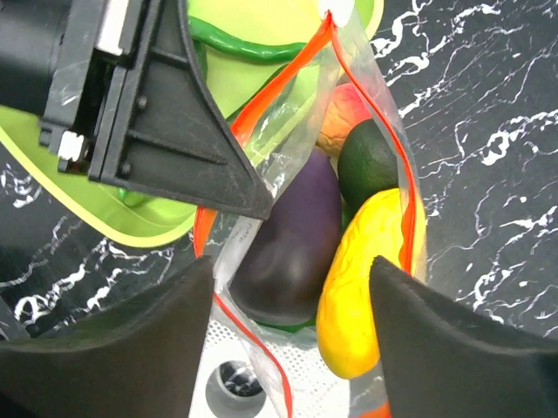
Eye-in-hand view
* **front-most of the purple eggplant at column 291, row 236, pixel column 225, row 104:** purple eggplant at column 291, row 236
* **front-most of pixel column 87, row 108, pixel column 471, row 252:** pixel column 87, row 108
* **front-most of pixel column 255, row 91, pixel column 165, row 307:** pixel column 165, row 307
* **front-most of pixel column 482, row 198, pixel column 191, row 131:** pixel column 191, row 131
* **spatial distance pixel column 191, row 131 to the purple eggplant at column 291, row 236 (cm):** 7.6
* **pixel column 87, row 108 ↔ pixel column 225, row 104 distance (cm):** 27.5
